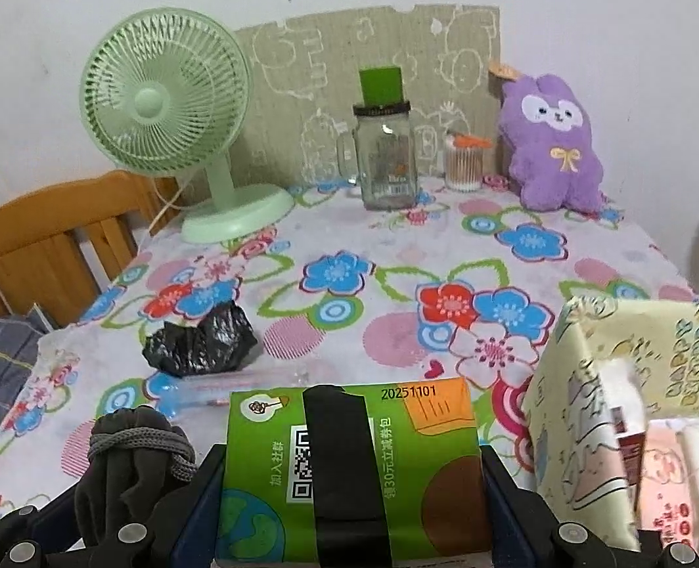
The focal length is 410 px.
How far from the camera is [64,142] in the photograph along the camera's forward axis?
631mm

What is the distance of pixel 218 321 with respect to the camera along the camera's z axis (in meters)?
0.297

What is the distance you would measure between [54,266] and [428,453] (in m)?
0.980

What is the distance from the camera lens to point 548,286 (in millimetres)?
349

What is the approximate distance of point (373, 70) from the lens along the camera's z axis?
0.446 metres

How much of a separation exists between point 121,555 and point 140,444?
0.223 feet

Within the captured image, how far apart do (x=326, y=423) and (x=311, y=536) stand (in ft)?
0.105

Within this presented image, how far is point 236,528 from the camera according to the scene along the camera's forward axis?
0.085 meters

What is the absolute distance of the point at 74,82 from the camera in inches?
22.26

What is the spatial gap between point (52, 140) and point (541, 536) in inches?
36.55

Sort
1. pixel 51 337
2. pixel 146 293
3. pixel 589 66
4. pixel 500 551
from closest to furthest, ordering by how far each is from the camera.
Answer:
pixel 500 551, pixel 146 293, pixel 589 66, pixel 51 337

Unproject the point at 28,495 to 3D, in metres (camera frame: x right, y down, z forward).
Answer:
(-0.263, 0.156, 0.215)

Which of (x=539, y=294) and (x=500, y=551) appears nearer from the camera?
(x=500, y=551)

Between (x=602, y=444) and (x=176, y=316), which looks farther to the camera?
(x=176, y=316)

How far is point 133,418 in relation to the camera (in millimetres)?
127

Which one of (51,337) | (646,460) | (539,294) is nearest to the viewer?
(646,460)

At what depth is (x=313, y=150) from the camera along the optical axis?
64.0cm

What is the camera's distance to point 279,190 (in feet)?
1.951

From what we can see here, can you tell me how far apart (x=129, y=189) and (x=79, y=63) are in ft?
0.937

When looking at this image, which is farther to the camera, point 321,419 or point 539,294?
point 539,294

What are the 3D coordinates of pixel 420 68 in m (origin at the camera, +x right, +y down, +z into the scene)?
(0.104, -0.332, 0.549)

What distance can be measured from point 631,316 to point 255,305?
31.7 centimetres

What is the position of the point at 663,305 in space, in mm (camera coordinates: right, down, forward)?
(160, 3, 162)
